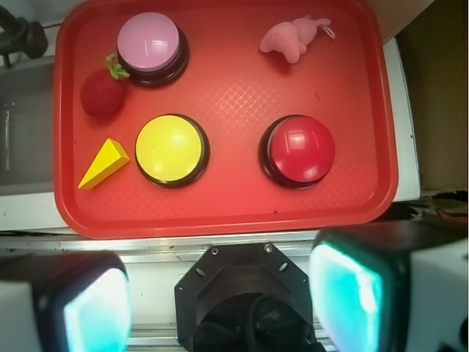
Q1. Quick check: width of the yellow button near [171, 148]?
A1. I'd estimate 82 mm.

Q2. need distance the yellow button near [171, 148] to the yellow cheese wedge near [103, 163]
A2. About 81 mm, straight-line.

Q3. What distance is there between the red button near [299, 151] and the red plush strawberry near [102, 94]?
A3. About 231 mm.

